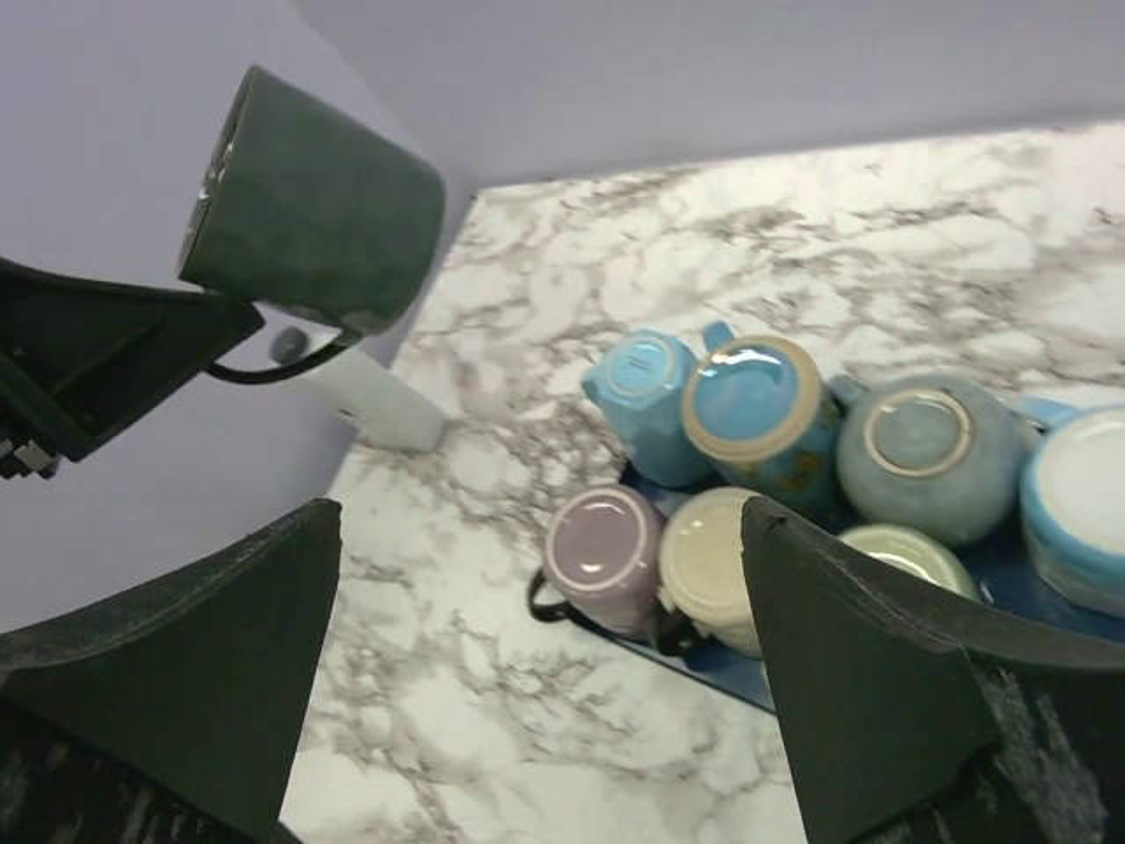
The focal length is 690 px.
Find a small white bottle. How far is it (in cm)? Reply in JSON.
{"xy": [392, 414], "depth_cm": 65.6}
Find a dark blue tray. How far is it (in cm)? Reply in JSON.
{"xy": [997, 563], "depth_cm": 40.2}
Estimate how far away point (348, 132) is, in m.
0.273
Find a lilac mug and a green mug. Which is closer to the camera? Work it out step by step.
Lilac mug: pixel (603, 535), depth ≈ 44.7 cm
Green mug: pixel (313, 224), depth ≈ 26.5 cm
Depths: 26.5 < 44.7
Closer: green mug
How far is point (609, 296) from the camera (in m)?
0.674
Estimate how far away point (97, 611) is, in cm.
8.8
